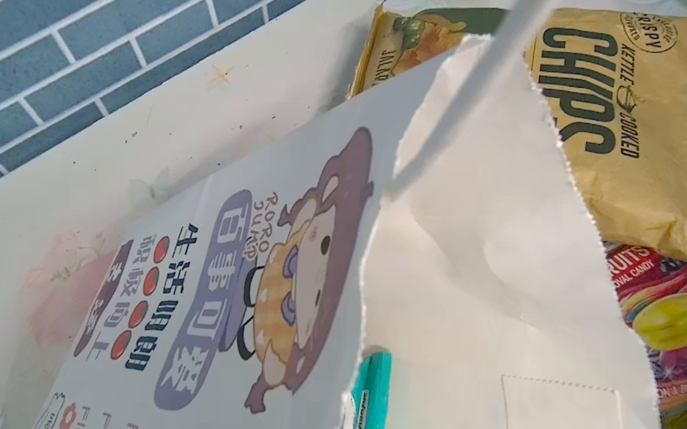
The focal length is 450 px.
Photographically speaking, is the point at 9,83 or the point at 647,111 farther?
the point at 9,83

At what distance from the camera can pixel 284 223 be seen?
157 mm

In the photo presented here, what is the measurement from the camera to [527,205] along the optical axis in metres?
0.16

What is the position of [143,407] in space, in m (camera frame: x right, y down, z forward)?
(-0.078, 0.070, 0.160)

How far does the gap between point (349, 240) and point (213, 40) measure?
1.566 ft

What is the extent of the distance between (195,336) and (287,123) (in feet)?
1.06

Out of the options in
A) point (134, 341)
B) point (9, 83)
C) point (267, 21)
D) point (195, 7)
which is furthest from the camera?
point (267, 21)

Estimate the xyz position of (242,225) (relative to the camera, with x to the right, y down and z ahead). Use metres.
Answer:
(-0.043, 0.005, 0.182)

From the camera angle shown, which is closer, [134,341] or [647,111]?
[134,341]

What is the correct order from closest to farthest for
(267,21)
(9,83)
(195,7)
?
(9,83), (195,7), (267,21)

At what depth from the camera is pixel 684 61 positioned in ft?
1.33

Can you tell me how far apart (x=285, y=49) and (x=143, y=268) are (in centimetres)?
34.3

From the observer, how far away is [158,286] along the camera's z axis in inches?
8.30

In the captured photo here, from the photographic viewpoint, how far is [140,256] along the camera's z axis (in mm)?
245

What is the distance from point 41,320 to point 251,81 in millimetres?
301

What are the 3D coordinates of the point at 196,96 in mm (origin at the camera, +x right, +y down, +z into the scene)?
(-162, -116, 481)

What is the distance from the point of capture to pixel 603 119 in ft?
1.17

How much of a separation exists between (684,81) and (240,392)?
42.2 centimetres

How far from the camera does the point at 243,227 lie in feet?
0.59

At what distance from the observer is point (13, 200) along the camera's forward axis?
1.386 ft

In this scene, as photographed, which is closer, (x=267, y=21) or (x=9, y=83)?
(x=9, y=83)

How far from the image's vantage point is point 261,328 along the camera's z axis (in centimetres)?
13.4

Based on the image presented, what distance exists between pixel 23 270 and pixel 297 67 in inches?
13.09
